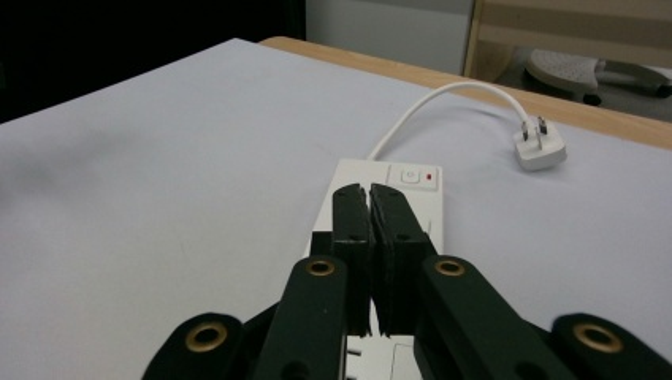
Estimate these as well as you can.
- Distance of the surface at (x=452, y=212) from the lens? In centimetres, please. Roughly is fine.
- 27 centimetres.
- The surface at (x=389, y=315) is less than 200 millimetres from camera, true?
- Yes.
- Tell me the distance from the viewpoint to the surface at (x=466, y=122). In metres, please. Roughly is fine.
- 0.36 metres.
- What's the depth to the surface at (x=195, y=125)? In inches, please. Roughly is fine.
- 16 inches.
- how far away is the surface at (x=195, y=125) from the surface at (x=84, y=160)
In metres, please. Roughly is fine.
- 0.12 metres.
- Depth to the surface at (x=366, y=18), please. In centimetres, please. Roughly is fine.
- 150 centimetres.
